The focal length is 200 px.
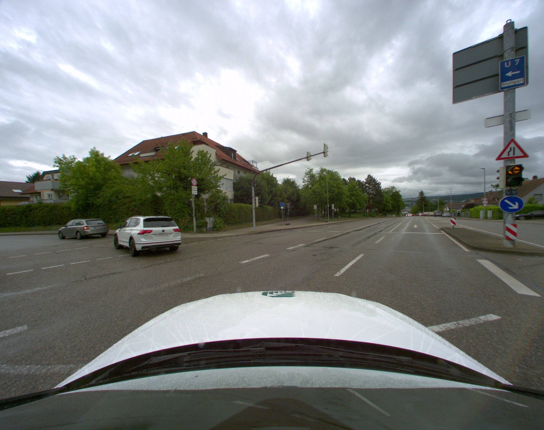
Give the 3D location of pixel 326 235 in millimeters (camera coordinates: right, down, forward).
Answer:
(3454, 1476, 13752)

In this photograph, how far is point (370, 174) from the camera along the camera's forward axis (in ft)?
240

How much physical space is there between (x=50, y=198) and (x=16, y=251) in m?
35.3

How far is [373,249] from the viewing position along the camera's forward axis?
27.1 feet

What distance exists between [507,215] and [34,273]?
50.3 meters

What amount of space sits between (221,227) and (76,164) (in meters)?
18.2

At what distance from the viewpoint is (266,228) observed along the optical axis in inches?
820

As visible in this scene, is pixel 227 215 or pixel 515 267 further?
pixel 227 215

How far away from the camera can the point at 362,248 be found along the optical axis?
339 inches

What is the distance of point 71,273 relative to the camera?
19.3ft

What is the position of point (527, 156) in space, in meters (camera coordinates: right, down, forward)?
(8.78, -1.96, 7.10)

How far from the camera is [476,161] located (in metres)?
7.80

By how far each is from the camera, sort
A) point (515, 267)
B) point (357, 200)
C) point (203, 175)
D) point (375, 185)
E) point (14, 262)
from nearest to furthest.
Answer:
point (515, 267)
point (14, 262)
point (203, 175)
point (357, 200)
point (375, 185)

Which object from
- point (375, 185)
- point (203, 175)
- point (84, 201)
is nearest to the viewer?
point (203, 175)

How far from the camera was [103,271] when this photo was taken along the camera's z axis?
601cm

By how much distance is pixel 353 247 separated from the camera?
886 cm

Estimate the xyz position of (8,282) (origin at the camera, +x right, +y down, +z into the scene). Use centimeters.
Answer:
(-669, 170, 509)

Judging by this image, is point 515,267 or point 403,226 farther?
point 403,226

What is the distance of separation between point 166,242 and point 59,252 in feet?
18.5

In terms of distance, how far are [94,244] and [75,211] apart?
17.9 meters

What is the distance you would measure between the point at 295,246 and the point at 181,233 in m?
5.11

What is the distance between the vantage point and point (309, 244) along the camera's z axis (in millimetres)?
10177

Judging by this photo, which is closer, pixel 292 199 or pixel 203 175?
pixel 203 175
